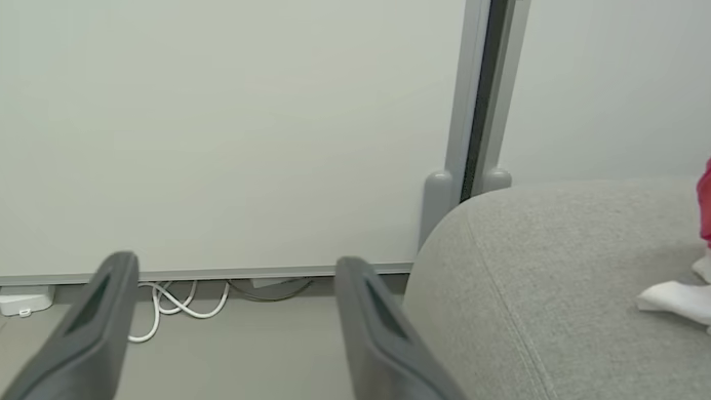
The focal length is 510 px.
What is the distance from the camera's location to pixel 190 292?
0.854 metres

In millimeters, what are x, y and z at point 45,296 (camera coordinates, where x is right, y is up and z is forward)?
(-551, -171, 793)

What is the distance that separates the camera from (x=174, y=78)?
0.648 m

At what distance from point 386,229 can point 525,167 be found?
21.2cm

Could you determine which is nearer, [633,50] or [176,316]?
[633,50]

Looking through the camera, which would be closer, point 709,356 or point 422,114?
point 709,356

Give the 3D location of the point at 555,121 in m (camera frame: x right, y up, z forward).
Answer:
(0.262, 0.104, 0.756)

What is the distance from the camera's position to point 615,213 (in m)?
0.431

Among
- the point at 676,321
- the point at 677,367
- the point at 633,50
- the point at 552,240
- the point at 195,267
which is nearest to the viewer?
the point at 677,367

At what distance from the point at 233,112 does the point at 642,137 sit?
562mm

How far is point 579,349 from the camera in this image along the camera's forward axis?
30.9 cm

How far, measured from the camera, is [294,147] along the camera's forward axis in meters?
0.718

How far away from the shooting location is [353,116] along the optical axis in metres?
0.711

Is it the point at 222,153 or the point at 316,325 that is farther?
the point at 316,325

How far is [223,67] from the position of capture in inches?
25.63

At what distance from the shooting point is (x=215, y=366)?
713 mm

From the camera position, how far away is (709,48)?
0.729 metres

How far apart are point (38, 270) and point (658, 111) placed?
37.65 inches

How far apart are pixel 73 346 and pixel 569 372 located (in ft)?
0.944

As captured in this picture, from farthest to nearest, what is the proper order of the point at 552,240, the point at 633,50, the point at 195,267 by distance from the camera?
1. the point at 195,267
2. the point at 633,50
3. the point at 552,240

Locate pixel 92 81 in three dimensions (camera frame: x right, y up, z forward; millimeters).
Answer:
(-352, 164, 631)

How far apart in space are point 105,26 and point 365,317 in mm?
656

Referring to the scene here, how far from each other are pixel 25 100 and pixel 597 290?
695mm
